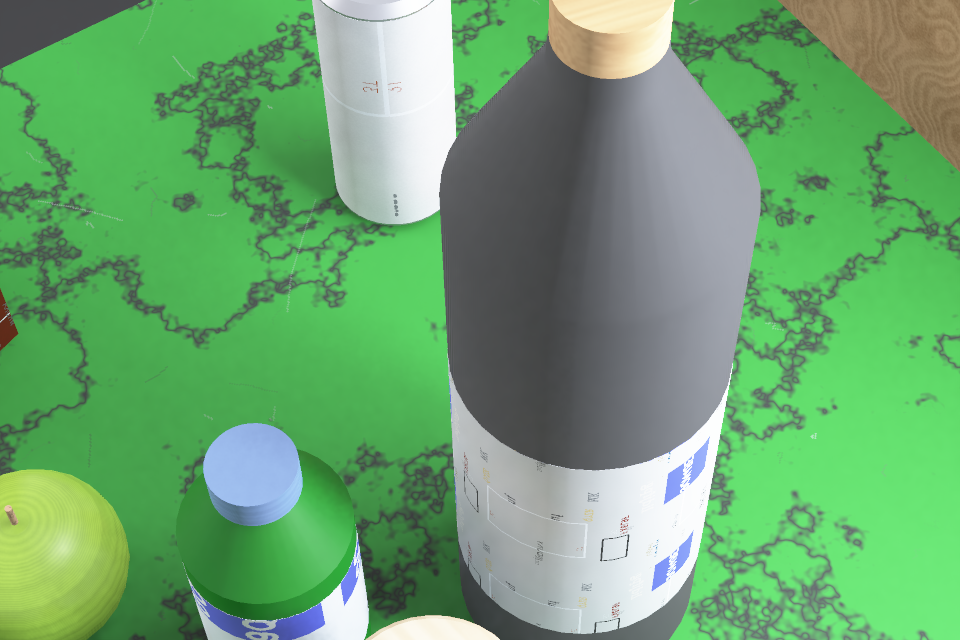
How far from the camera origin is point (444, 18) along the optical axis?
2.303 ft

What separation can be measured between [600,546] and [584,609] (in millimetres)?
46

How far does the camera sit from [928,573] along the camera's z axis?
693 millimetres

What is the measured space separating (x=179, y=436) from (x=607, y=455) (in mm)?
251

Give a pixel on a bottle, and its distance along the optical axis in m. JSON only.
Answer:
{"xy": [272, 543], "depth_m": 0.585}

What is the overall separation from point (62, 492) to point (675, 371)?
0.25 metres

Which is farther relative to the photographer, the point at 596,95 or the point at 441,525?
the point at 441,525

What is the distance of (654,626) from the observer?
0.65 meters

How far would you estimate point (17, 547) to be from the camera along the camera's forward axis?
636 millimetres

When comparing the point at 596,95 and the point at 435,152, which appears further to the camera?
the point at 435,152

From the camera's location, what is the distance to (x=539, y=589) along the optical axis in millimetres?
615

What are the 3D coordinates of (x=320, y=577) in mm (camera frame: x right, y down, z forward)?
(-52, 84, 596)

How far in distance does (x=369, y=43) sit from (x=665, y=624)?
0.24 meters

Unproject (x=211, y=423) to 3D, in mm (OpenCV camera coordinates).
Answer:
(-107, 41, 735)

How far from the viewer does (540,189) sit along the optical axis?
1.530 ft

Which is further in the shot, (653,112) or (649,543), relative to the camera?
(649,543)

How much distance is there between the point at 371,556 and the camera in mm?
701

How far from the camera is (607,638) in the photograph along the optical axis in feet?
2.11
